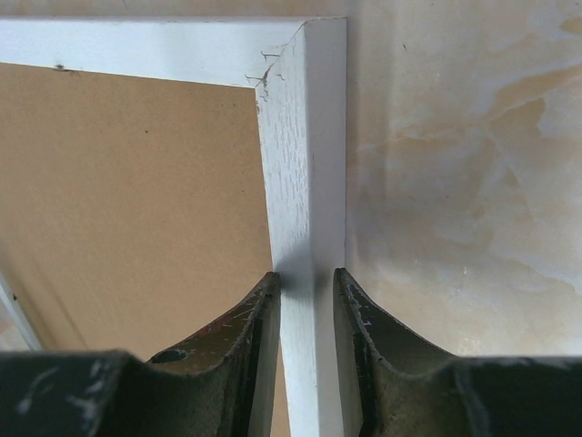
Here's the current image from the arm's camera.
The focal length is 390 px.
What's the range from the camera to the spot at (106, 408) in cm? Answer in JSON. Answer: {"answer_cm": 3.2}
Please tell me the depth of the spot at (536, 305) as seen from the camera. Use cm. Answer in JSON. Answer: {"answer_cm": 12.4}
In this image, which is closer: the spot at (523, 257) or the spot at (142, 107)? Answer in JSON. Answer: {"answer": "spot at (523, 257)"}
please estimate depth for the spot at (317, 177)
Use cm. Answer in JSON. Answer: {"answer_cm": 12.9}
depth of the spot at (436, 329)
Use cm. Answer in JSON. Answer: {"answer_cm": 15.1}
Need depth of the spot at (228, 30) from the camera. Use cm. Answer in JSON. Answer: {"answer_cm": 11.8}
